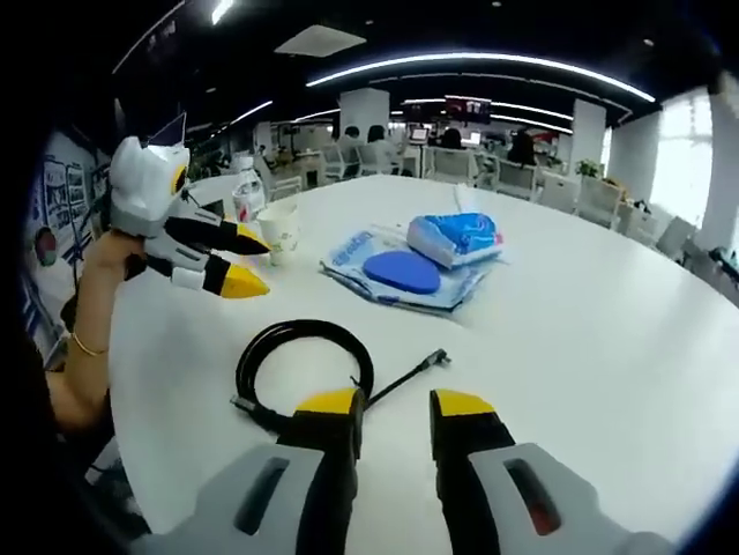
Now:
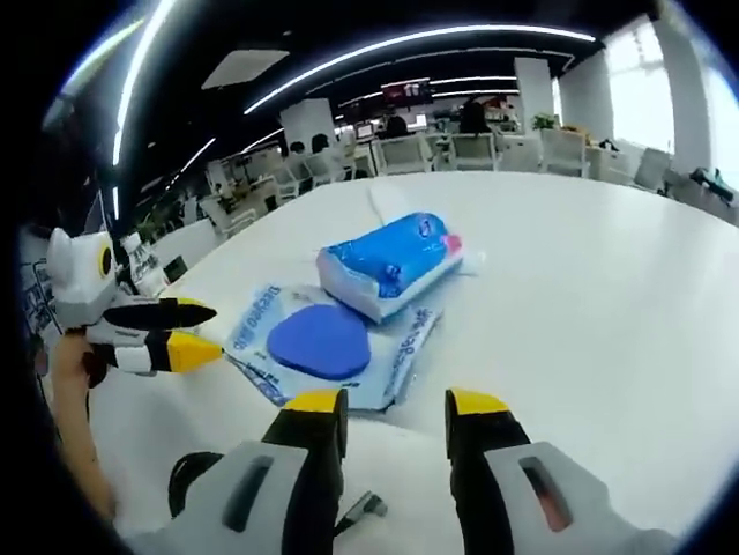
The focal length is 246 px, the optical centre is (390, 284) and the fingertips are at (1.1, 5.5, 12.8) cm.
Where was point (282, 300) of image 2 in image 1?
[373, 243]
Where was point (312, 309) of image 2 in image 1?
[398, 253]
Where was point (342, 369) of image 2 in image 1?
[421, 287]
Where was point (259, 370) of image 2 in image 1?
[356, 279]
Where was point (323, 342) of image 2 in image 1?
[409, 272]
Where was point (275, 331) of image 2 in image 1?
[370, 259]
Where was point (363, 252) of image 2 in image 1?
[447, 224]
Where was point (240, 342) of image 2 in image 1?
[337, 261]
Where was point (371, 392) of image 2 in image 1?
[442, 300]
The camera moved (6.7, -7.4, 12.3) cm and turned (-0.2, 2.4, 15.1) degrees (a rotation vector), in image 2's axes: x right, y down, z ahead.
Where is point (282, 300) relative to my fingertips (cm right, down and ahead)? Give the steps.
Match in image 1: (373, 243)
Lens distortion: too large to triangulate
Depth ≈ 27.4 cm
Right of the camera ≈ -13.0 cm
Down from the camera ≈ 1.9 cm
Offset = (right, down, depth) − fingertips = (-13.0, 1.9, 27.4) − (1.1, 5.5, 12.8) = (-14.1, -3.6, 14.6) cm
Between the fingers? no
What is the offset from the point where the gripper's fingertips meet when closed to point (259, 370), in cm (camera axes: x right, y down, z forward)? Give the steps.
Match in image 1: (356, 279)
Lens distortion: too large to triangulate
Depth ≈ 19.6 cm
Right of the camera ≈ -12.3 cm
Down from the camera ≈ 8.1 cm
Offset = (right, down, depth) − fingertips = (-12.3, 8.1, 19.6) − (1.1, 5.5, 12.8) = (-13.4, 2.6, 6.8) cm
Between the fingers? no
